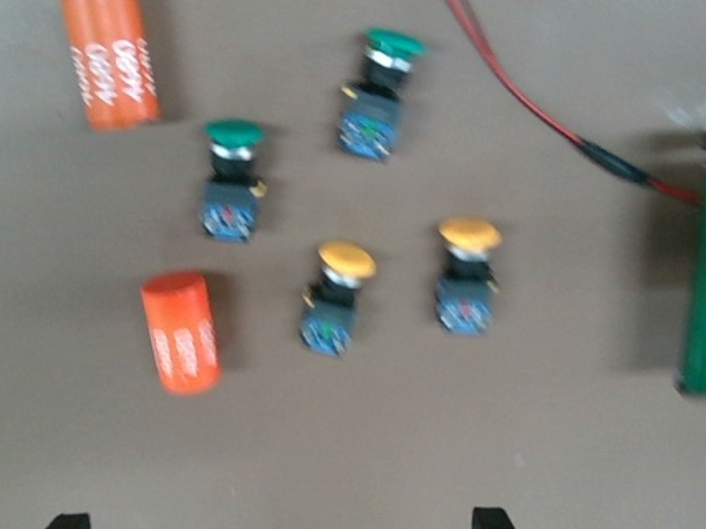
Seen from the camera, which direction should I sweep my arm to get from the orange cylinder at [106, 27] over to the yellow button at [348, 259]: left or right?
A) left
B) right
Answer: B
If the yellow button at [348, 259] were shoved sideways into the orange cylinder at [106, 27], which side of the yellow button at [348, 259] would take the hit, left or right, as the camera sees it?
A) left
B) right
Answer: A
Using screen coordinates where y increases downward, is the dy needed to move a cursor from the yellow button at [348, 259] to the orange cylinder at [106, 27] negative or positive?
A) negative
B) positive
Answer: A
